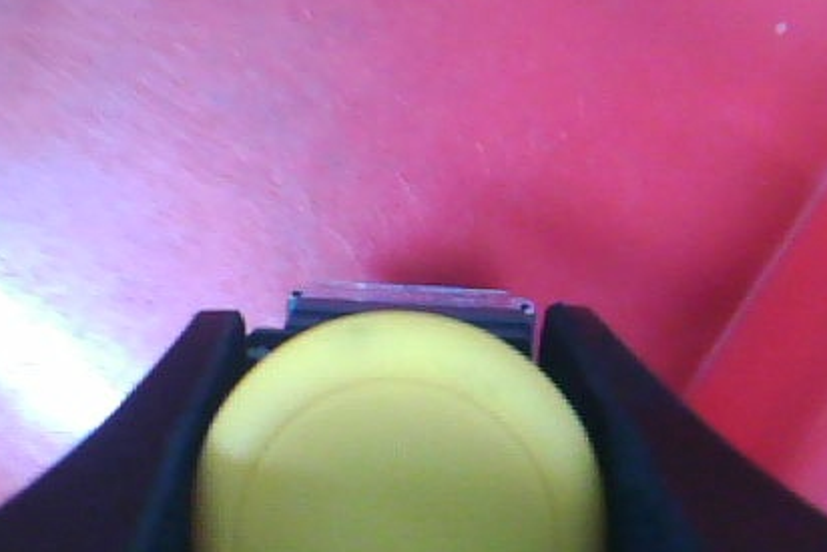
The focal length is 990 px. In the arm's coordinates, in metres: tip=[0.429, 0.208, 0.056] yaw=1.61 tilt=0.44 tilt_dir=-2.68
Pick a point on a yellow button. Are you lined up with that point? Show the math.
Yellow button: pixel (400, 488)
Going straight down, the gripper lands at: (392, 384)
Offset right in the image ≈ 0.006 m
Offset up in the image ≈ -0.003 m
Image right, in the arm's axes = (cos(yaw), sin(yaw)) = (cos(1.61), sin(1.61)) = (-0.039, 0.999)
Image up, in the arm's axes = (-sin(yaw), cos(yaw)) = (-0.999, -0.039)
Move = offset right · image right + offset up · image up = 0.006 · (-0.039, 0.999) + (-0.003) · (-0.999, -0.039) = (0.003, 0.006) m
New position = tip + move = (0.429, 0.208) + (0.003, 0.006) = (0.432, 0.214) m
Distance to move = √(0.003² + 0.006²) = 0.007 m
Lined up (within 0.02 m)? 0.007 < 0.02, so yes
